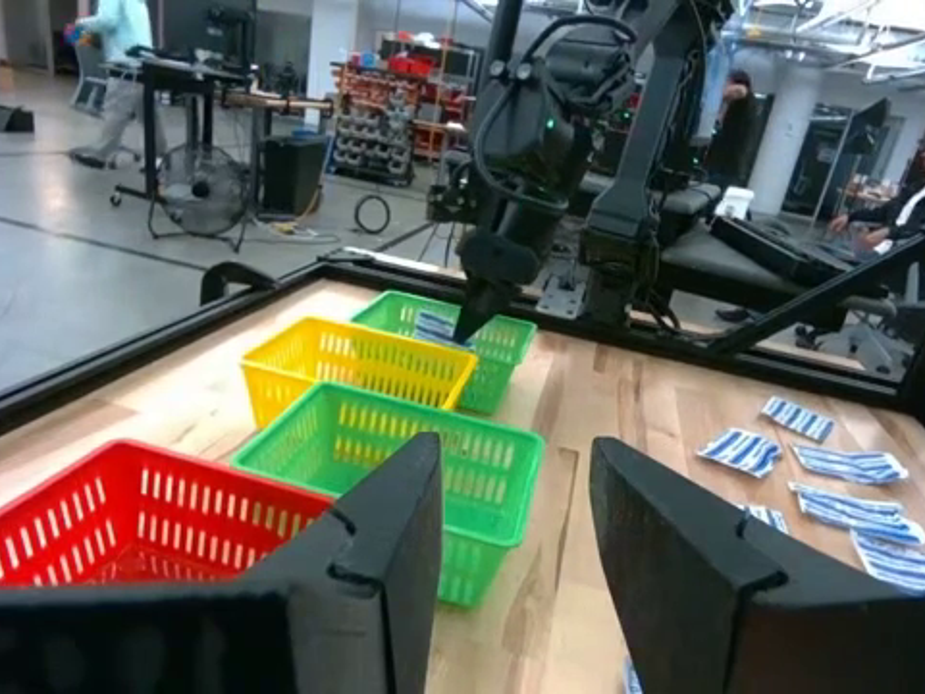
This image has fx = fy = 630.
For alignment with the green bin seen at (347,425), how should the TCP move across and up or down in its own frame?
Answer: Go 92mm left and 137mm down.
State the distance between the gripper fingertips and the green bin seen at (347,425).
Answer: Around 333mm, I'd say.
